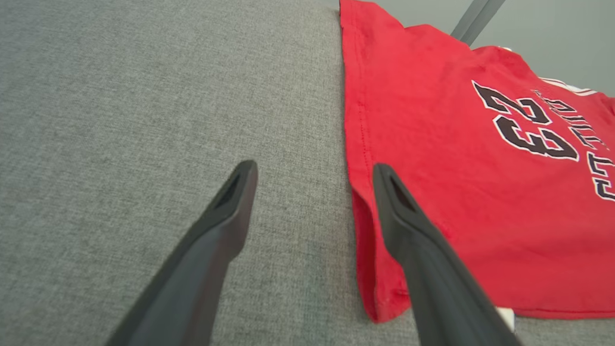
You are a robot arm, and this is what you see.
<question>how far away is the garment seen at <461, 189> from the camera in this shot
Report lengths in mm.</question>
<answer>181</answer>
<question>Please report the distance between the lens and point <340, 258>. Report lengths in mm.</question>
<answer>140</answer>
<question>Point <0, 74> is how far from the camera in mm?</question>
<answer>148</answer>
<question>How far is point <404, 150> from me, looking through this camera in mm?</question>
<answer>186</answer>
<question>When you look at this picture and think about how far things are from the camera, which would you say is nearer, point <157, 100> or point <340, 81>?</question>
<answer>point <157, 100></answer>
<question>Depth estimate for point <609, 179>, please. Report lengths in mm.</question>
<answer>241</answer>
